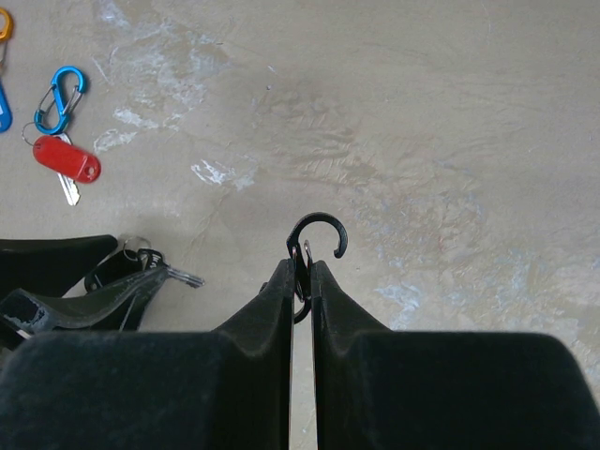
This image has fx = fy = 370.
**Question:** The surface at x=372, y=197 is how far from the camera? Round it.
**Answer:** 0.25 m.

**Question:** The surface at x=444, y=277 is how far from the camera? Round it.
**Answer:** 0.25 m.

**Question:** The surface at x=421, y=277 is how far from the camera? Round it.
**Answer:** 0.25 m.

**Question:** The surface at x=210, y=78 is how far from the camera? Round it.
**Answer:** 0.26 m.

